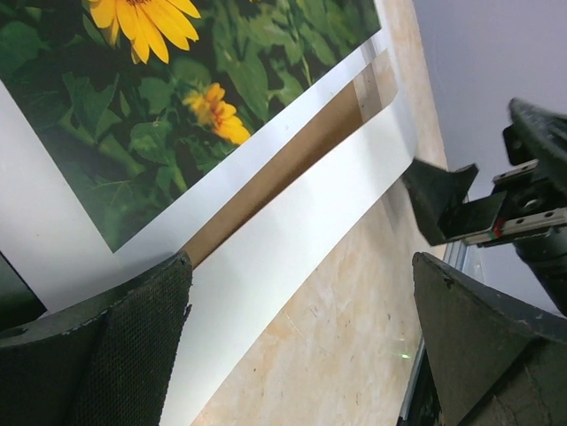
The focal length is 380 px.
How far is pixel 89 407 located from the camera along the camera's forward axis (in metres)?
0.08

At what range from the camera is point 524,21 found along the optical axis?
43.7cm

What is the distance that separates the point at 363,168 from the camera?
268 millimetres

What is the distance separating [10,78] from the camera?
0.11 meters

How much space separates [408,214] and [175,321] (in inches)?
11.93

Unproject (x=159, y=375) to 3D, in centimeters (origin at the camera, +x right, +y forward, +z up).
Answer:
(-3.8, 11.8, -4.9)

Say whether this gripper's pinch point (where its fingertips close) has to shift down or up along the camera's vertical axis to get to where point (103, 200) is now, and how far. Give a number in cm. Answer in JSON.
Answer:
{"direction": "up", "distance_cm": 2.4}

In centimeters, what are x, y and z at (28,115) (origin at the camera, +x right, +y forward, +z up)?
(-7.3, 11.3, 2.8)

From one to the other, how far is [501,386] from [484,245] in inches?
9.31

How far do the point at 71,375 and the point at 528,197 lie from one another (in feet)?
1.05

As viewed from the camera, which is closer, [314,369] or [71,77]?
[71,77]

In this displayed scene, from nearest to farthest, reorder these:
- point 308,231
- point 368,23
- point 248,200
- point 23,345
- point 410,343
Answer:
1. point 23,345
2. point 248,200
3. point 308,231
4. point 368,23
5. point 410,343

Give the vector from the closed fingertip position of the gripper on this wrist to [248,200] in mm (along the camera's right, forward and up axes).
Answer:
(-24, 40, 26)

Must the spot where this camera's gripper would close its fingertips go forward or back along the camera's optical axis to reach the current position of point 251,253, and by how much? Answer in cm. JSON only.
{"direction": "forward", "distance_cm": 3.9}

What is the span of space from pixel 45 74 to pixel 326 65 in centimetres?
18.0

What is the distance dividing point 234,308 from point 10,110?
11.4cm

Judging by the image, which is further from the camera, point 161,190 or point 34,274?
point 161,190

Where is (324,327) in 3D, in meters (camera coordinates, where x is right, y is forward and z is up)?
(0.027, 0.243, -0.073)

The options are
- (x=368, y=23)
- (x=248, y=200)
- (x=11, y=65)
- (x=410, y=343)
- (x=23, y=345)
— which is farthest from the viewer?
(x=410, y=343)

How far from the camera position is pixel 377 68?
0.33 m

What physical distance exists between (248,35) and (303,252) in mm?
118

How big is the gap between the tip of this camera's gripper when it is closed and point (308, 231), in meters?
0.08

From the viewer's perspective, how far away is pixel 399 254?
0.35m

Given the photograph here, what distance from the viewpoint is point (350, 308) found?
0.894ft

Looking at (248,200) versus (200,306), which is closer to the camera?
(200,306)

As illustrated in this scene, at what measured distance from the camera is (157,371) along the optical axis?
4.54 inches

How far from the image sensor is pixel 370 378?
0.29 metres
